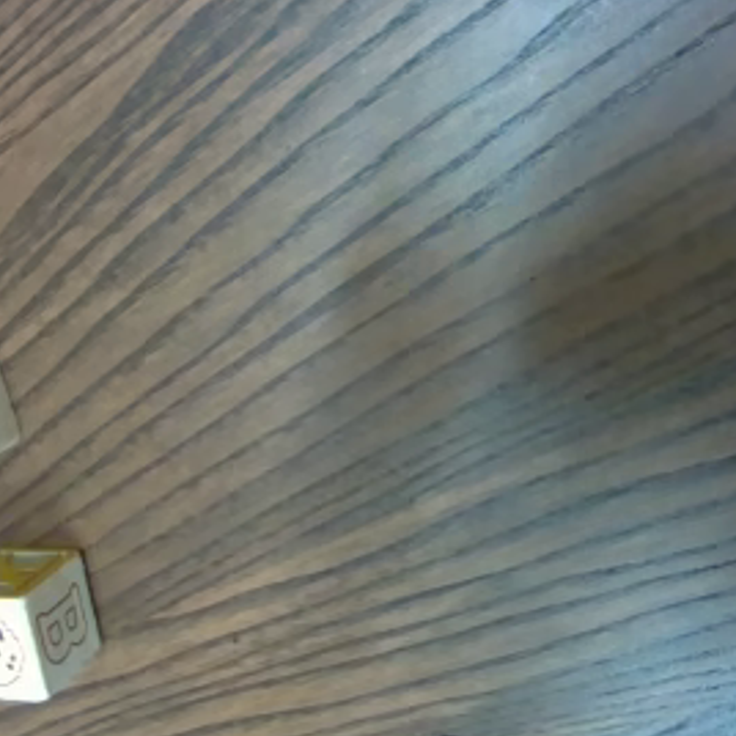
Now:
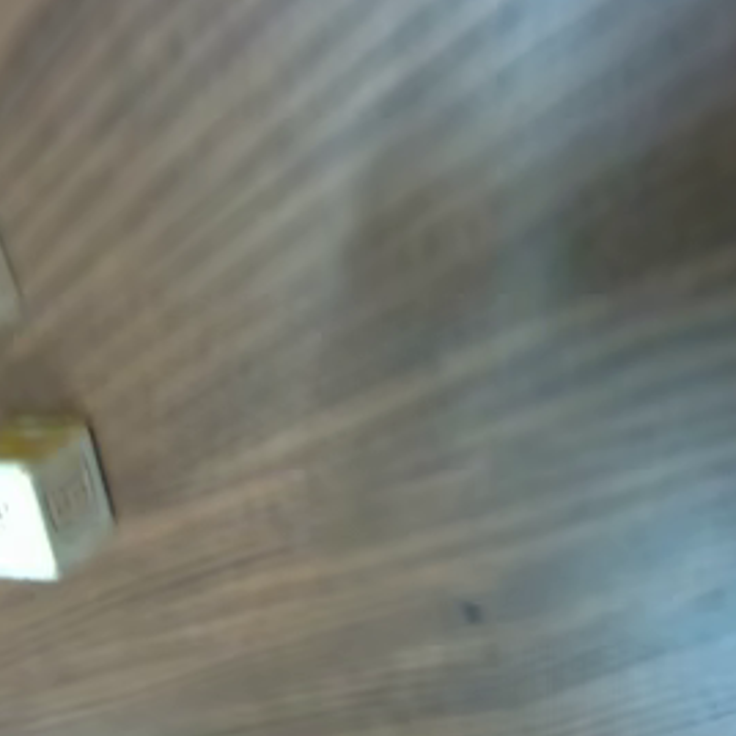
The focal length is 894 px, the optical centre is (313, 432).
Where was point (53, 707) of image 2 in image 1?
out of view
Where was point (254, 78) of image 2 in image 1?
[247, 241]
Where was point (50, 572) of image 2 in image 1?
[38, 692]
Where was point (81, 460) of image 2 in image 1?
[72, 583]
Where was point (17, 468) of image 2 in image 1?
[10, 589]
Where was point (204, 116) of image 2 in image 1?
[200, 273]
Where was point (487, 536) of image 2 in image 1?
[462, 666]
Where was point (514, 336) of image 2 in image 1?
[486, 480]
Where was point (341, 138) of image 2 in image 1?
[326, 297]
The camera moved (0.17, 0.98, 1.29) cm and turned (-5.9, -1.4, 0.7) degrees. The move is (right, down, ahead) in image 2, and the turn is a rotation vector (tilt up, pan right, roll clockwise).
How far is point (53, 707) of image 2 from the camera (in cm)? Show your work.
Same point in image 1: out of view, so can't triangulate
Depth by eye ~ 29.3 cm
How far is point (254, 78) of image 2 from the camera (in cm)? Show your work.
Same point in image 1: (247, 241)
Lens distortion: small
With the camera's turn undone = (247, 241) rotated by (5.9, 1.4, -0.7) degrees = (264, 143)
Shift in y = 143 - 78 = 65 px
Pixels from centre = 143 - 432 = -289 px
Depth = (focal length * move down - pixels from centre * move ahead) / shift = (894 * 0.98 - (-289) * 1.29) / 65 = (876.12 - (-372.81)) / 65 = 1248.93 / 65 = 19.2 cm
